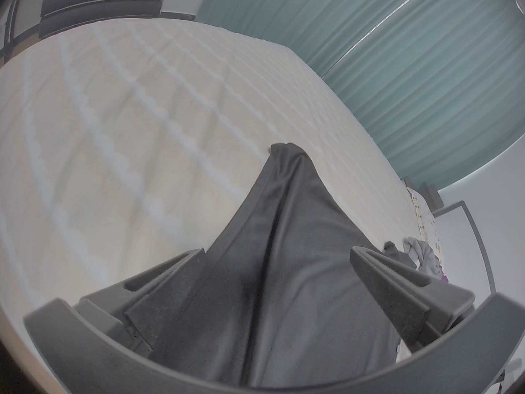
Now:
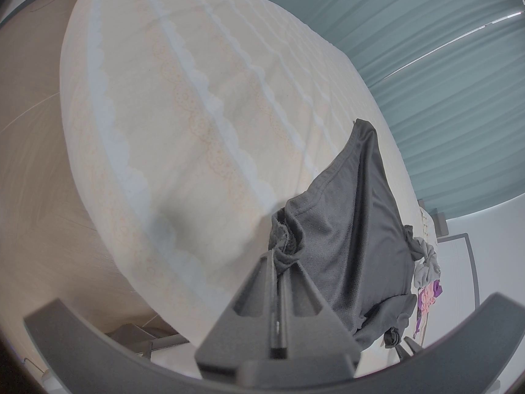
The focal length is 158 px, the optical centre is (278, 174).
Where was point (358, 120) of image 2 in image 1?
[274, 147]
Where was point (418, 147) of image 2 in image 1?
[390, 126]
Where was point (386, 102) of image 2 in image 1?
[346, 86]
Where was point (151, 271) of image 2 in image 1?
out of view
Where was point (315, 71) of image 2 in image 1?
[183, 99]
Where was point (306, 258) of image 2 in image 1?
out of view
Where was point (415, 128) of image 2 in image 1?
[384, 106]
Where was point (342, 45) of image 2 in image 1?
[286, 36]
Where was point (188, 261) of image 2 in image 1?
out of view
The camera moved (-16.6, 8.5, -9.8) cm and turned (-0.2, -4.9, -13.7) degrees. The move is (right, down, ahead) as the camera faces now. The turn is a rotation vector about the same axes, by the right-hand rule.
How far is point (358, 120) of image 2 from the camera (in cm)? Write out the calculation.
Same point in image 1: (274, 147)
Lens distortion: too large to triangulate
Depth by eye ≈ 33.8 cm
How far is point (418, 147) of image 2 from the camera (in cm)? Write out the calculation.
Same point in image 1: (390, 126)
Lens distortion: too large to triangulate
Depth by eye ≈ 120.1 cm
